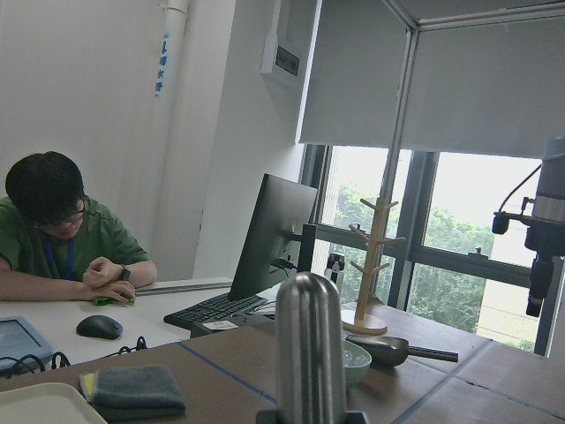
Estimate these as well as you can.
[request] Estimate the distance between the camera and the surface at (506, 390). [m]
[reply] 0.802
[request] Find out if the surface at (95, 221) is farther than 1 m from the camera
[reply] yes
[request] is the surface at (18, 234) closer than 2 m to the camera
[reply] yes
